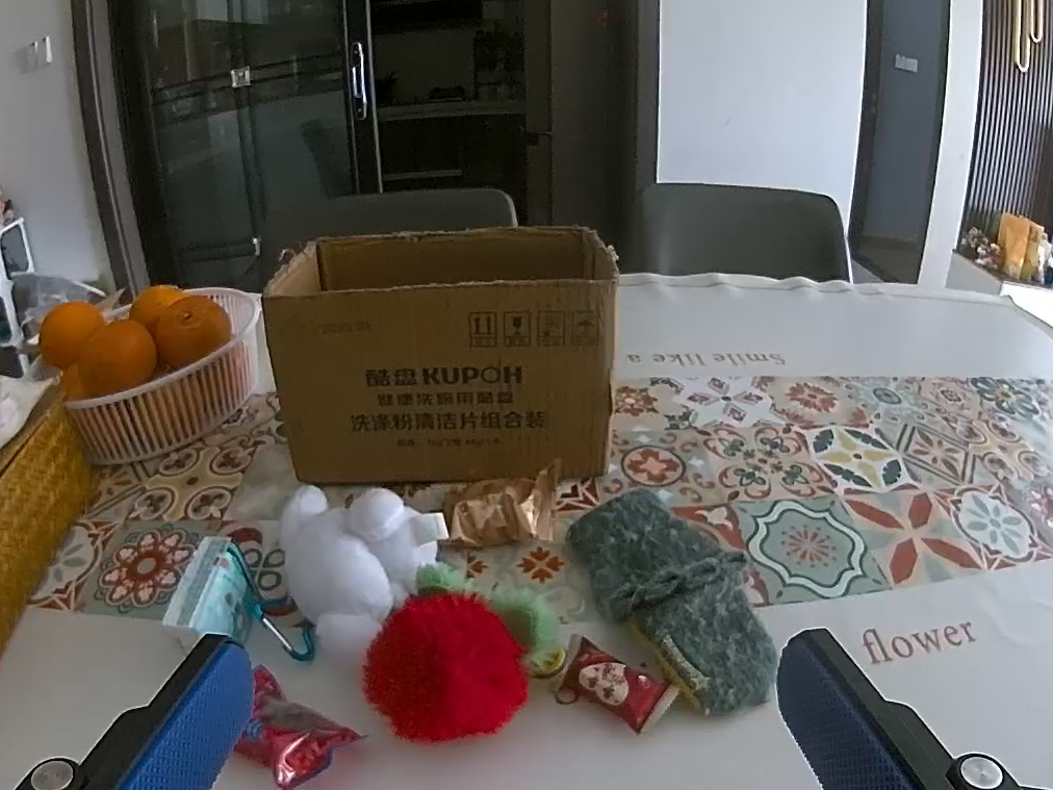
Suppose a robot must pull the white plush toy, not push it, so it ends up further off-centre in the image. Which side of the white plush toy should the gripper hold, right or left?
left
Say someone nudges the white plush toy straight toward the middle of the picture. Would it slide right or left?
right
